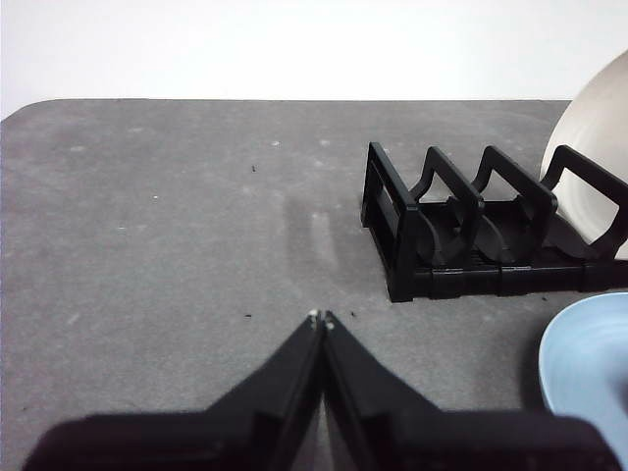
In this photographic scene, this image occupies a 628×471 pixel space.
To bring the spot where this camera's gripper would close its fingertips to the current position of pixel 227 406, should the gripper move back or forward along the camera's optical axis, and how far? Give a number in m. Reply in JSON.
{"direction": "back", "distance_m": 0.053}

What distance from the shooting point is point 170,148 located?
545 mm

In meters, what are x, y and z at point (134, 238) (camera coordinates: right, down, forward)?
(-0.156, 0.002, 0.375)

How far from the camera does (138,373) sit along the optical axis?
26.0 centimetres

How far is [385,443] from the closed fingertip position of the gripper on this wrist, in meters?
0.076

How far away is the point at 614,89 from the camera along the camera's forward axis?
1.337 feet

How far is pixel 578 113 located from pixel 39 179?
1.767 ft

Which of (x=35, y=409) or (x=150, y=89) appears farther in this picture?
(x=150, y=89)

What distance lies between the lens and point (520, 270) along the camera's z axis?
328mm

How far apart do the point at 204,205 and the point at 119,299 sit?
0.464ft

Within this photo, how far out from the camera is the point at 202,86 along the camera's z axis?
73.0cm

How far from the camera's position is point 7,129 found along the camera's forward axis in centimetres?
57.9

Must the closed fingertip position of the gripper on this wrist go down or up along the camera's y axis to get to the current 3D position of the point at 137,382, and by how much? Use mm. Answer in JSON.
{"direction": "down", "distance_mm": 56}

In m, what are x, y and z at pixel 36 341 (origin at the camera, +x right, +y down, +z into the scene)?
(-0.175, 0.065, 0.276)

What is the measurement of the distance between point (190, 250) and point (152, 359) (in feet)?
0.377

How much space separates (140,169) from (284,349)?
443mm

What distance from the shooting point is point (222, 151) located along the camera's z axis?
54.6cm

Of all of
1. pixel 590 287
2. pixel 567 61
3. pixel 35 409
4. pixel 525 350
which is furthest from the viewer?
pixel 567 61

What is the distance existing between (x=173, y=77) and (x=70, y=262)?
1.522 feet

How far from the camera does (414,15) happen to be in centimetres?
71.5

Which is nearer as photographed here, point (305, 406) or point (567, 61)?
point (305, 406)

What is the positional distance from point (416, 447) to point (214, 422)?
25 mm

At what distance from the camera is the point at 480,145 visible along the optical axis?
23.81 inches

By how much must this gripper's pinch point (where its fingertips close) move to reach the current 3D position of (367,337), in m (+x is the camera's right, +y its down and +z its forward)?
(0.030, 0.040, 0.161)

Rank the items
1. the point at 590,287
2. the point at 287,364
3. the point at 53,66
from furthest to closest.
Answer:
1. the point at 53,66
2. the point at 590,287
3. the point at 287,364

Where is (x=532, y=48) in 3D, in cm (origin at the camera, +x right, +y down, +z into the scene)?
(36.0, -32.1, 76.5)

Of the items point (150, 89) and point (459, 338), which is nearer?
point (459, 338)
